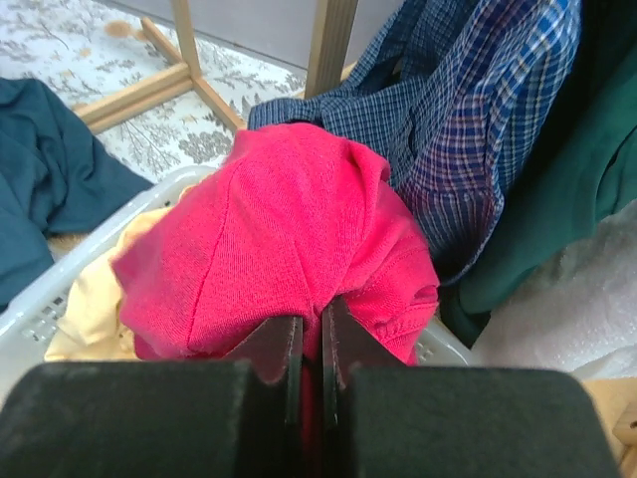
From where the picture was taken, the plaid shirt at (468, 111) is about 5.4 inches away.
Relative to the camera, the spot at pixel (153, 342) sits at a depth of 4.5 inches.
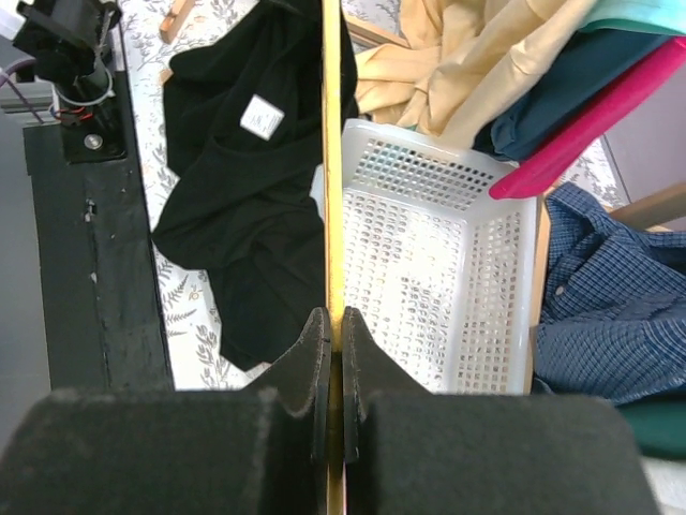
From where the picture was taken, the t-shirt at (247, 204) is about 17.2 inches away.
Relative to the camera, the spot at pixel (608, 176) sits at a depth of 26.7 inches.
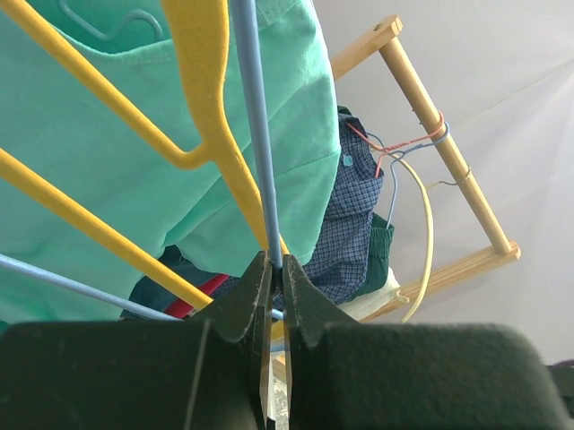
From where the picture was taken, the spot at pixel (360, 286) is about 20.7 inches away.
Relative to the camera, the teal t-shirt at (108, 188) sits at a depth of 10.2 inches.
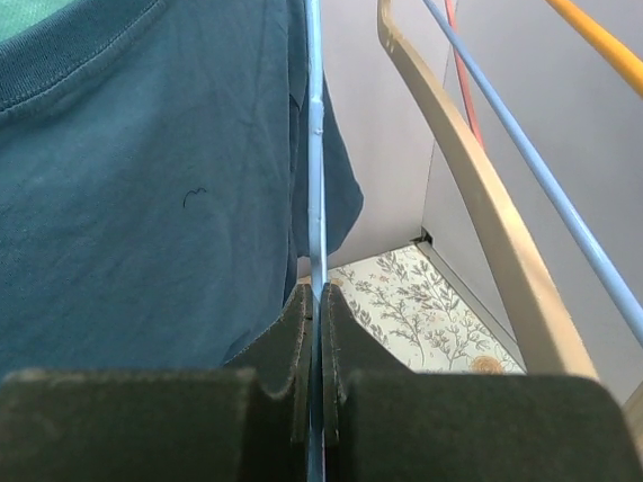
From where the picture was taken, the teal t-shirt at (133, 188) is about 8.3 inches away.
Relative to the camera, the spot at pixel (172, 172) sits at a depth of 9.1 inches.
